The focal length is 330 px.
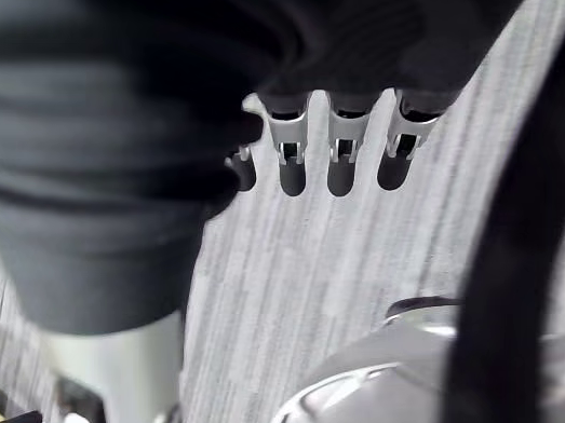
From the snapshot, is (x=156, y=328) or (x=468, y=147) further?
(x=468, y=147)

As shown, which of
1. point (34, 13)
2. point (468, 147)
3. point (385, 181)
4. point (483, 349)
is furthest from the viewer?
point (468, 147)

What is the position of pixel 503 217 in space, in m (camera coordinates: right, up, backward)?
(0.070, -0.002, -0.102)

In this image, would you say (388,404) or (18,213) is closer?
(18,213)

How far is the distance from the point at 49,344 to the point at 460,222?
713 millimetres

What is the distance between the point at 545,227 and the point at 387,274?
0.639 metres

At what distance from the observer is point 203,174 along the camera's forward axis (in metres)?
0.059

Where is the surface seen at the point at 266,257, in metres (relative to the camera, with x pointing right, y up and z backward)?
(-0.041, -0.118, -0.827)

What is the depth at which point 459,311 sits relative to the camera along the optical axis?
4.99 inches

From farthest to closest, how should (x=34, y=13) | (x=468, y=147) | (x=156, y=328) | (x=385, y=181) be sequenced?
(x=468, y=147) → (x=385, y=181) → (x=156, y=328) → (x=34, y=13)

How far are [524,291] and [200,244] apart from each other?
0.102m

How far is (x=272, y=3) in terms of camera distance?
0.058 meters

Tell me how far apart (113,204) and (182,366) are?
48 mm

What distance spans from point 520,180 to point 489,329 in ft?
0.166

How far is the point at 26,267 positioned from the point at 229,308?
33.27 inches

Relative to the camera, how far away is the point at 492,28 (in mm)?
80

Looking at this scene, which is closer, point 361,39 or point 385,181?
point 361,39

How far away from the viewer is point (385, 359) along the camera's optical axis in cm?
20.0

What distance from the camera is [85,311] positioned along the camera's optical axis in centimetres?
6.1

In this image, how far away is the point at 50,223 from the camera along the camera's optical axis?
0.177 feet

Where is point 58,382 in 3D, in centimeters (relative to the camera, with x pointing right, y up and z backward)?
(-4.9, -3.8, -6.9)

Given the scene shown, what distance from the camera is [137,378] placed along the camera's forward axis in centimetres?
6.8

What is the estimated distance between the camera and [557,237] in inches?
4.01
